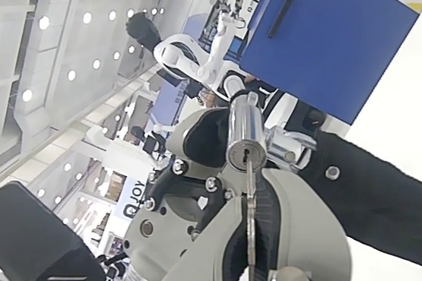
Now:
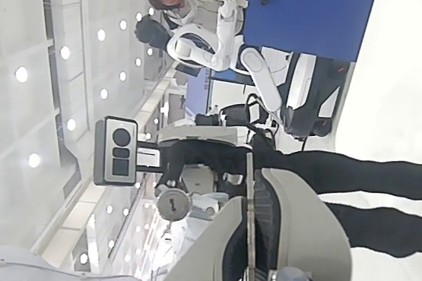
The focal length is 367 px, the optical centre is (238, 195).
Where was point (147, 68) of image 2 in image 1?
[124, 64]
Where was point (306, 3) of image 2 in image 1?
[307, 51]
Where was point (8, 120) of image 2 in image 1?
out of view
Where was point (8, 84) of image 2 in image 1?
out of view
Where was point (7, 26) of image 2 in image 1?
out of view
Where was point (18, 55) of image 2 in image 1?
out of view
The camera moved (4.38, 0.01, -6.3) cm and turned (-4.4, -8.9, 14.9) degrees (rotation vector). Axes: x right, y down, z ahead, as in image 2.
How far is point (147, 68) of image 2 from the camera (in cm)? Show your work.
In image 1: (124, 64)
Lens distortion: small
Without the rotation = (124, 64) rotated by (4.4, 8.9, -14.9) degrees = (149, 64)
Disparity in y = 64 - 68 = -4 px, too small to triangulate
Depth by eye ≈ 664.5 cm
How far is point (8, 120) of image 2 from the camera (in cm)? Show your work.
In image 1: out of view, so can't triangulate
Depth by eye ≈ 421.8 cm
